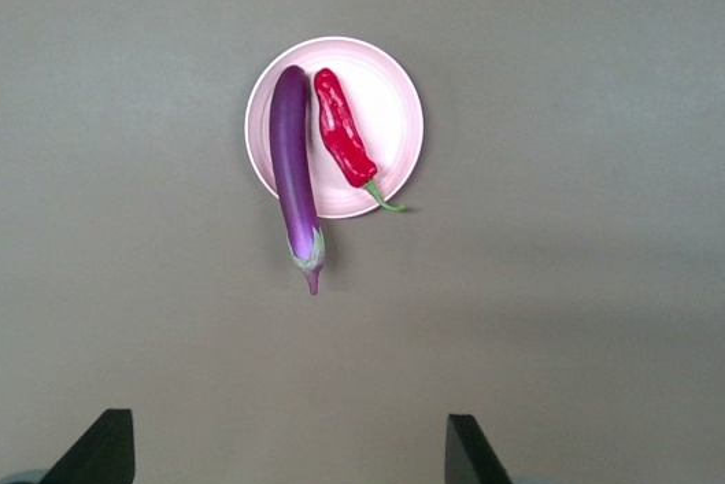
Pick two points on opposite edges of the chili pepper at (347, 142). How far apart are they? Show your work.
Real size ≈ 15.7 cm
Opposite edges: (314, 79), (380, 205)
Size in the image = √((380 - 314)² + (205 - 79)²) = 142 px
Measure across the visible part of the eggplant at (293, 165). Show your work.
Real size ≈ 22.6 cm
Opposite edges: (285, 70), (304, 276)
Size in the image = √((304 - 285)² + (276 - 70)²) = 207 px
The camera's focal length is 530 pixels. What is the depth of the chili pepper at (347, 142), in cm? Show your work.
Distance from the camera = focal length × real size / size in the image = 530 × 15.7 / 142 = 58.6 cm
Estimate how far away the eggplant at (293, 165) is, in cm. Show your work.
Distance from the camera = focal length × real size / size in the image = 530 × 22.6 / 207 = 57.9 cm
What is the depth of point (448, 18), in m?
0.584
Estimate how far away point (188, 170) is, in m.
0.636
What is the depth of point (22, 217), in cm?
66.1
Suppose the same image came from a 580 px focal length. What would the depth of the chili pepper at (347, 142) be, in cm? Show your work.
Distance from the camera = focal length × real size / size in the image = 580 × 15.7 / 142 = 64.1 cm
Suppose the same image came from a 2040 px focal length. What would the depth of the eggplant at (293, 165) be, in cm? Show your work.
Distance from the camera = focal length × real size / size in the image = 2040 × 22.6 / 207 = 222.7 cm
